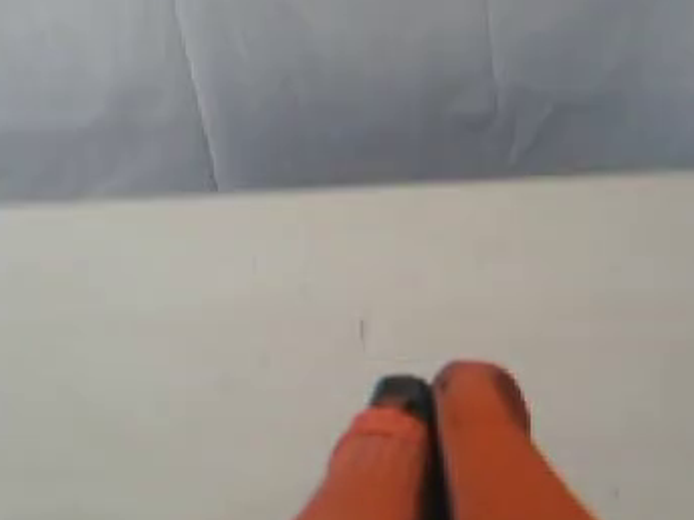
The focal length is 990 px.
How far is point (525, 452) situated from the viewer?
95 mm

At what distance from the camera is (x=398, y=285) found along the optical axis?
0.59 metres

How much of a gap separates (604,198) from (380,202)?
0.15 m

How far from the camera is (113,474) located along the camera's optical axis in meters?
0.48

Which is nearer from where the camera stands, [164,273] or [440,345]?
[440,345]

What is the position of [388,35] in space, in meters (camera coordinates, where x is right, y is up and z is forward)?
(0.032, 0.178, 0.775)

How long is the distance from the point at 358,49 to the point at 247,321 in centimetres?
29.4

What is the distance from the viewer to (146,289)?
62.3cm

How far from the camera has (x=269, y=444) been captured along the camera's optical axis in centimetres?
48.6

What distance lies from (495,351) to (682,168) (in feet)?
1.18

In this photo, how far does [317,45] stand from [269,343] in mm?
316

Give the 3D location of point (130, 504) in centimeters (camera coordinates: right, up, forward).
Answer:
(-9.5, -10.8, 46.4)

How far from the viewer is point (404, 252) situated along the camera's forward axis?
0.63m

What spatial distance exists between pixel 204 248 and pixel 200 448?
7.67 inches

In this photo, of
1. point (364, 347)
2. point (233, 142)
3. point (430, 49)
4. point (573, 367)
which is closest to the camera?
point (573, 367)

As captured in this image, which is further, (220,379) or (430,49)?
(430,49)

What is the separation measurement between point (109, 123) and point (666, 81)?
457mm

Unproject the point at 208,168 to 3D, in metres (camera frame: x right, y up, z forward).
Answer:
(-0.117, 0.078, 0.853)

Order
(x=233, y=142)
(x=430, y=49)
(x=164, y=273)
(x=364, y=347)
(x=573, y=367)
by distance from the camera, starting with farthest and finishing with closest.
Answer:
(x=233, y=142), (x=430, y=49), (x=164, y=273), (x=364, y=347), (x=573, y=367)

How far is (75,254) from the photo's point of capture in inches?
26.42

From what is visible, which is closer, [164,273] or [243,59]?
[164,273]

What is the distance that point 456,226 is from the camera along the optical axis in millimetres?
646

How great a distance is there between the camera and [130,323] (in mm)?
592
